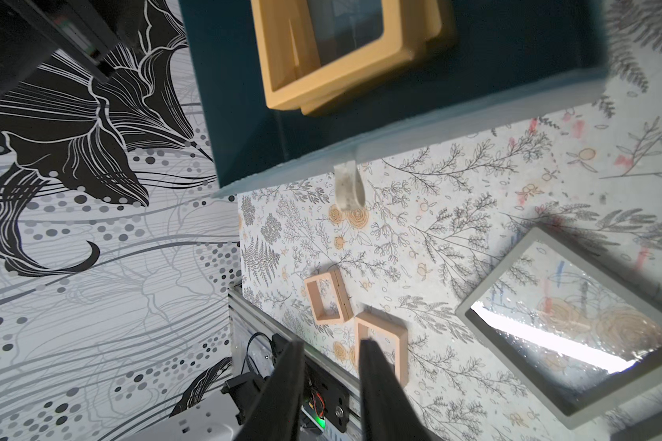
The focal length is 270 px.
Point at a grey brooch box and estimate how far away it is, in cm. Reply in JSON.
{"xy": [557, 337], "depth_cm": 22.4}
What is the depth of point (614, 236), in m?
0.194
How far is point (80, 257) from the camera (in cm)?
48.8
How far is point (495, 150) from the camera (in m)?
0.240
